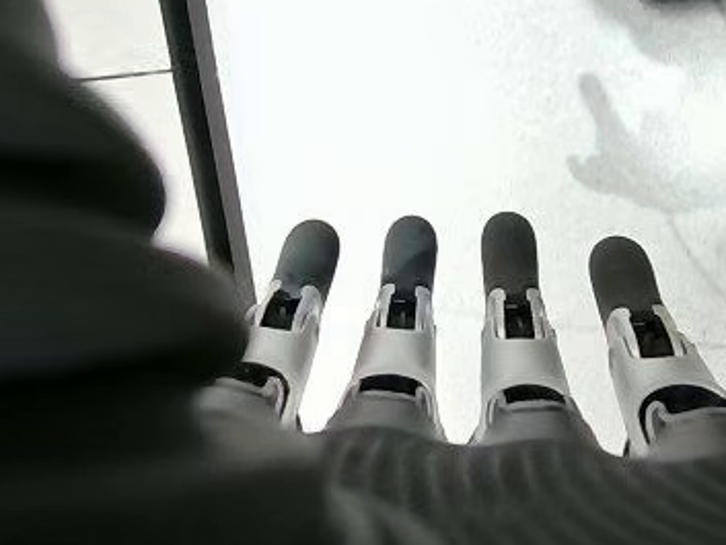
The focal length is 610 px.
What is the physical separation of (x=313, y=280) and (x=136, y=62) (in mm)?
602

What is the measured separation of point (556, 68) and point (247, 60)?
36.0cm

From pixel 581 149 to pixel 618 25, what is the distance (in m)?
0.118

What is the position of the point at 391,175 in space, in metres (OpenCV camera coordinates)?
(0.033, -0.112, 0.698)

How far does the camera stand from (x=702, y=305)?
59.4cm

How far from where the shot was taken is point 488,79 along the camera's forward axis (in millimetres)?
612

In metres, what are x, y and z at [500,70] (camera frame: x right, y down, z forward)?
(0.139, -0.205, 0.603)

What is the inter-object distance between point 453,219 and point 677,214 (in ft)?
0.758

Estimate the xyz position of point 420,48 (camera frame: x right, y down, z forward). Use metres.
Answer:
(0.060, -0.237, 0.632)

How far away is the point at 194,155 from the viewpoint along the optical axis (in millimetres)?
710

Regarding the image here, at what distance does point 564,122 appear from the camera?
1.943 feet

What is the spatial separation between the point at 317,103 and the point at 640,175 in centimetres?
36.3

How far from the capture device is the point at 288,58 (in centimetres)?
70.3

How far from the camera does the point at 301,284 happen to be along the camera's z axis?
0.116 meters

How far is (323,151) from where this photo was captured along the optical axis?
726 mm

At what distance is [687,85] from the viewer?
0.531 meters

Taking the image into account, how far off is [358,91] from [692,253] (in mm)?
390

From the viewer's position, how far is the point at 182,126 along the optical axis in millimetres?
693
